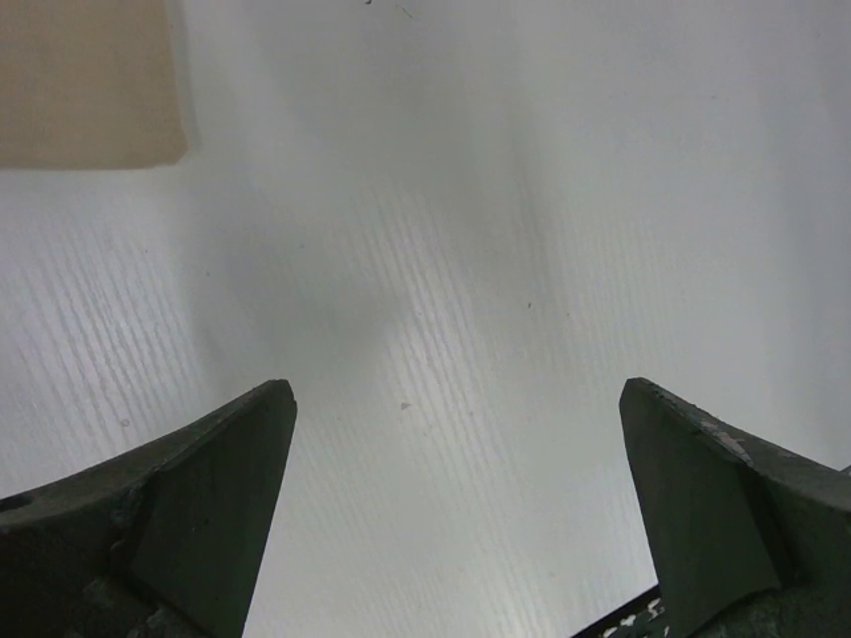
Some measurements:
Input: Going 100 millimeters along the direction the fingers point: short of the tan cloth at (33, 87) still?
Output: no
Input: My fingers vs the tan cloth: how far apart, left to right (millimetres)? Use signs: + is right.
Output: -122
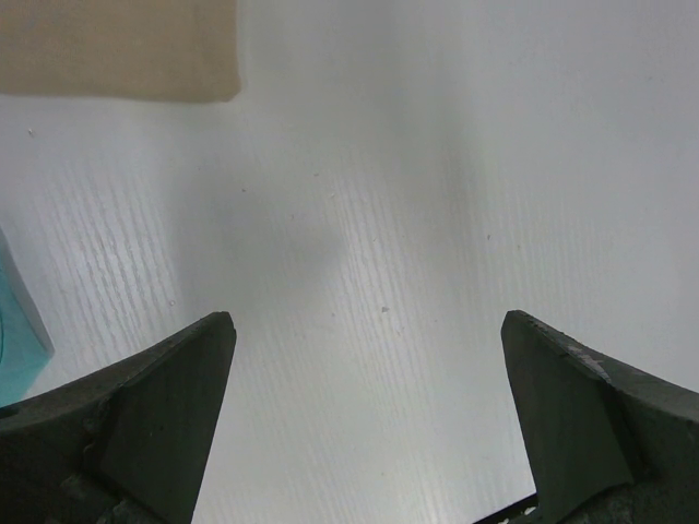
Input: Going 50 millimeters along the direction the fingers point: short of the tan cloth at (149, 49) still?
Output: yes
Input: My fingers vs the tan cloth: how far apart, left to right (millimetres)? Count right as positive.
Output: -83
